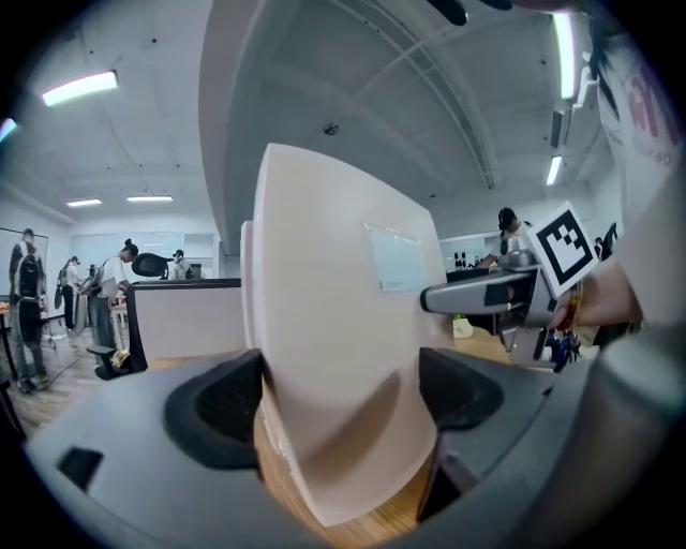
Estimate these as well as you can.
The spot at pixel (302, 127) to the spot at pixel (363, 355), how far? In m, please. Digits only.

3.24

what depth is the spot at pixel (302, 127) at
In m, please. Digits only.

2.10

How much farther from the camera is the spot at pixel (478, 205) than the spot at pixel (304, 169)? In m, please. Digits only.

3.67

Is the spot at pixel (424, 392) at less than 0.2 meters from the camera? Answer yes or no.

Yes

What's the as-the-crow-flies distance from the spot at pixel (478, 205) to the spot at pixel (424, 392)? In m, please. Digits only.

5.77

What's the camera's distance to the spot at pixel (363, 355)? In m, please. Digits only.

0.10

What's the spatial distance between the spot at pixel (440, 150) and the spot at pixel (447, 208)? In m, please. Digits only.

2.26

I want to know how far the spot at pixel (447, 208) is from the camera. In m, please. Digits only.

4.44

